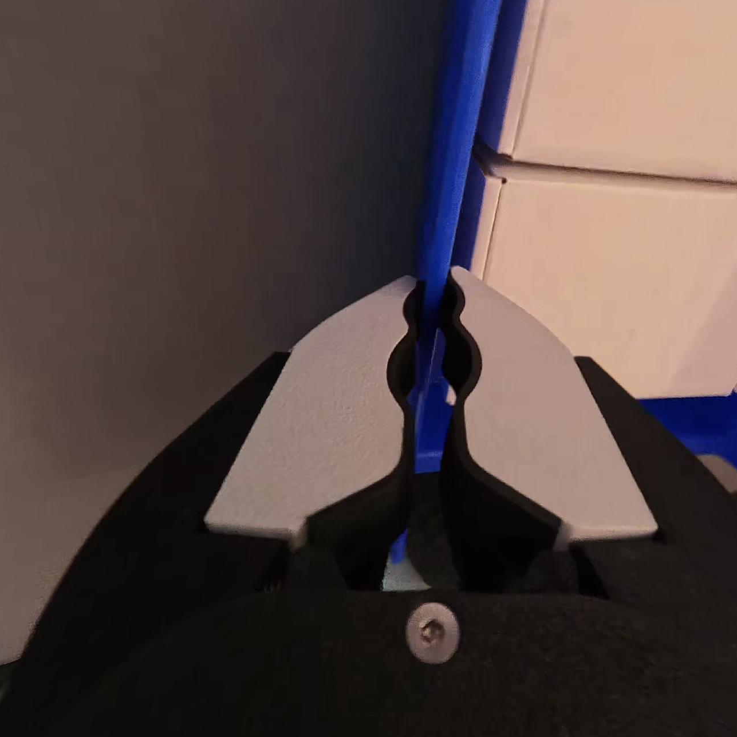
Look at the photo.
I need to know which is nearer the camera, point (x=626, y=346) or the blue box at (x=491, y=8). the blue box at (x=491, y=8)
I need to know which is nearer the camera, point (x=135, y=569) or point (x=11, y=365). point (x=135, y=569)
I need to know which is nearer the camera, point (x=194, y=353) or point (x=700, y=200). point (x=700, y=200)
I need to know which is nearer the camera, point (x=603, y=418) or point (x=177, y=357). point (x=603, y=418)
